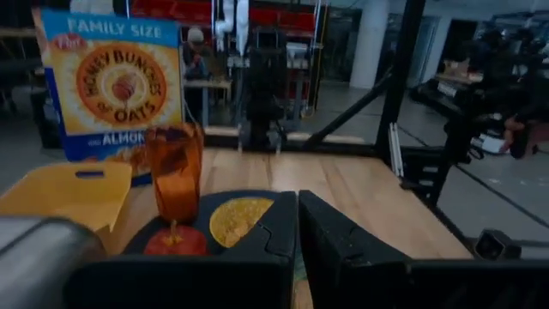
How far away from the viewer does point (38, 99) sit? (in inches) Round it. About 100 in.
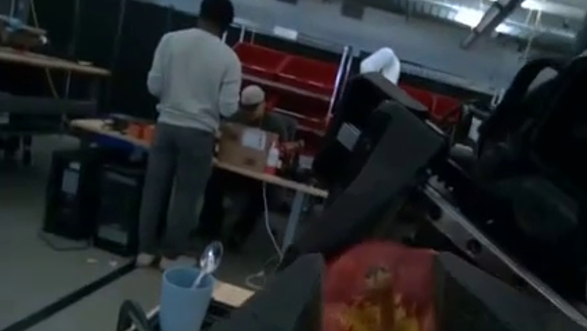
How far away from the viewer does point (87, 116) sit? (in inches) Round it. About 155 in.
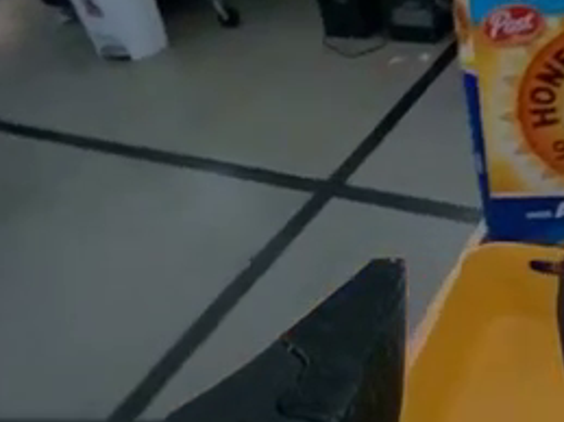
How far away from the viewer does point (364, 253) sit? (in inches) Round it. About 80 in.
